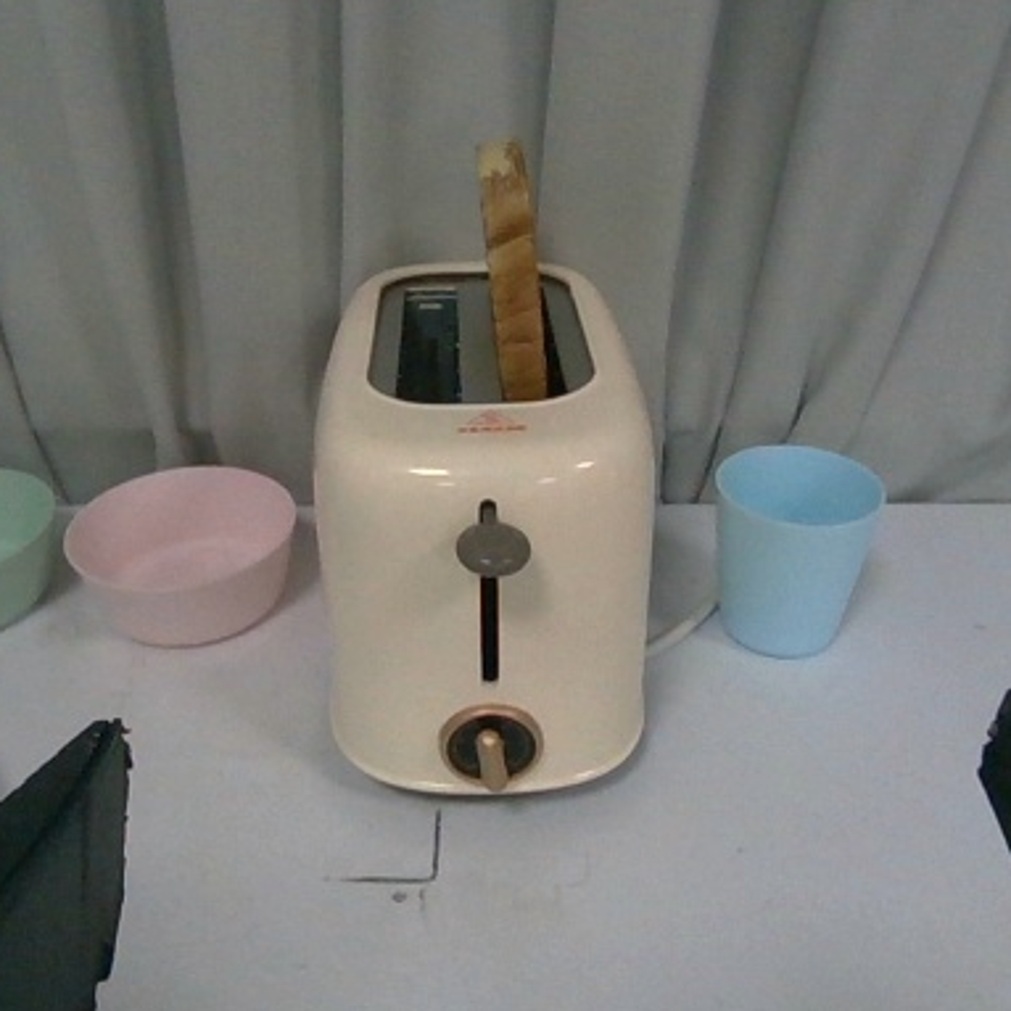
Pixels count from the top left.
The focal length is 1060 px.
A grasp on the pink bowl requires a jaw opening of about 113 mm.
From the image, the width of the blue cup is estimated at 65 mm.
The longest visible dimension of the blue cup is 102 mm.
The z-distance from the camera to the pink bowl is 595 mm.
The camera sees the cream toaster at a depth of 356 mm.
